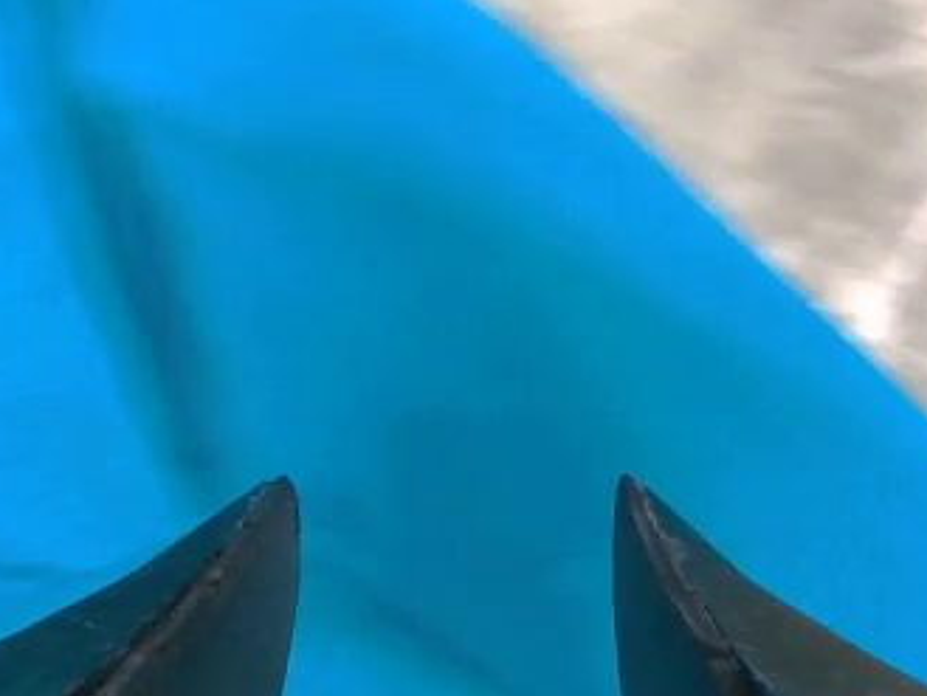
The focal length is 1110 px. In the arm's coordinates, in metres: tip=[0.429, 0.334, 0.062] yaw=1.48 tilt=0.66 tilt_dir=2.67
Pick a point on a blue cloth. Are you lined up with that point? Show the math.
Blue cloth: at (46, 184)
Going straight down, the gripper lands at: (398, 430)
Gap right in the image ≈ -0.050 m
Gap up in the image ≈ 0.042 m
Image right, in the arm's axes = (cos(yaw), sin(yaw)) = (cos(1.48), sin(1.48)) = (0.091, 0.996)
Image up, in the arm's axes = (-sin(yaw), cos(yaw)) = (-0.996, 0.091)
Move = gap right × image right + gap up × image up = -0.050 × (0.091, 0.996) + 0.042 × (-0.996, 0.091) = (-0.046, -0.046) m
New position = tip + move = (0.429, 0.334) + (-0.046, -0.046) = (0.383, 0.288) m
Length of the move = √((-0.046)² + (-0.046)²) = 0.065 m
Lined up (within 0.02 m)? 0.065 ≥ 0.02, so no
